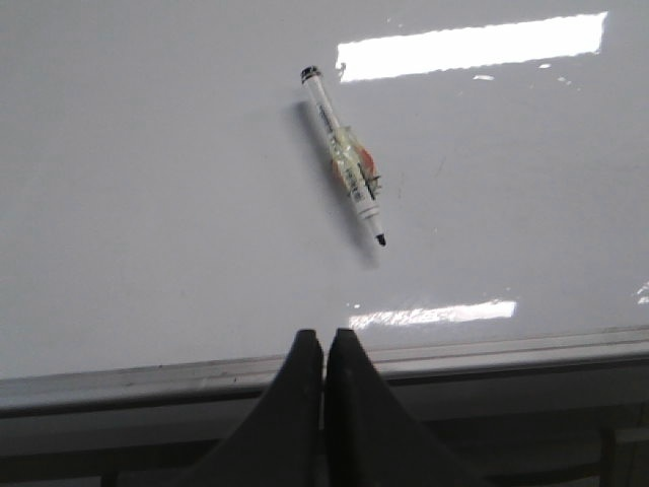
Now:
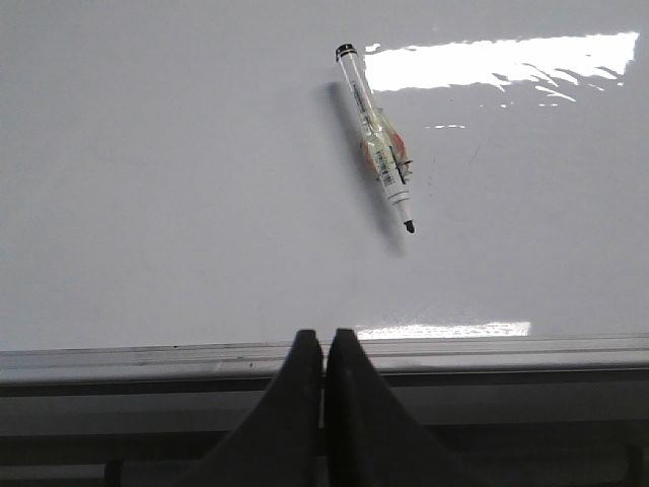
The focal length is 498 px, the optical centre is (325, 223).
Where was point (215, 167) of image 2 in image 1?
[191, 190]
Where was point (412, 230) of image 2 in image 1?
[383, 244]
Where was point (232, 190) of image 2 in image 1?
[209, 211]
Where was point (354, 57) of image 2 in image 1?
[319, 78]
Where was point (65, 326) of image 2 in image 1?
[52, 353]
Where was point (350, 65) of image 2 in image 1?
[315, 87]
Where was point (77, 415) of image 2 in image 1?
[70, 437]
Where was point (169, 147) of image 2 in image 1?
[146, 172]
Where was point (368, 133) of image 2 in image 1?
[337, 152]
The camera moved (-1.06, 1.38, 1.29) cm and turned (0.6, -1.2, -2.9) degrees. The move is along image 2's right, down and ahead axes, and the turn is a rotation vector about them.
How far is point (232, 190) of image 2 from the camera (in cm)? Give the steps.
Match in image 1: (209, 211)
Lens distortion: small
With the camera's turn undone = (209, 211) rotated by (-0.6, 1.2, 2.9) degrees = (221, 211)
Parallax in y = 211 − 190 = 21 px
Pixels from centre = 211 − 223 = -12 px
Depth = (focal length × move down − pixels from centre × move ahead) ÷ parallax = (498 × 1.38 − (-12) × 1.29) ÷ 21 = (687.24 − (-15.48)) ÷ 21 = 702.72 ÷ 21 = 33.5 cm
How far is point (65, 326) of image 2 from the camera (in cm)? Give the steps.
Match in image 1: (52, 353)
Lens distortion: small
With the camera's turn undone = (52, 353) rotated by (-0.6, 1.2, 2.9) degrees = (58, 343)
Parallax in y = 343 − 326 = 17 px
Pixels from centre = 343 − 223 = 120 px
Depth = (focal length × move down − pixels from centre × move ahead) ÷ parallax = (498 × 1.38 − 120 × 1.29) ÷ 17 = (687.24 − 154.8) ÷ 17 = 532.44 ÷ 17 = 31.3 cm
